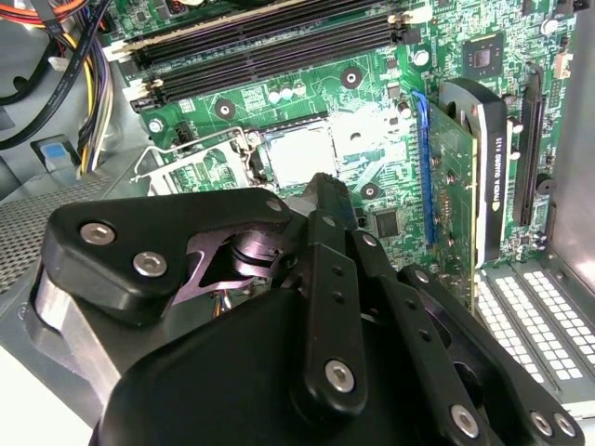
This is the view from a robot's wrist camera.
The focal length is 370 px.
[INFO] more distant of point 17,46 / the graphics card located at 466,167: point 17,46
[INFO] depth reading for point 116,32: 19.3 cm
[INFO] point 238,373 distance from lens: 6.4 cm
[INFO] larger camera distance point 482,350 or point 46,62: point 46,62
[INFO] point 90,85 distance from lens: 20.0 cm
[INFO] estimated depth of point 391,165: 23.6 cm
[INFO] est. distance point 391,165 to the graphics card located at 466,167: 7.4 cm
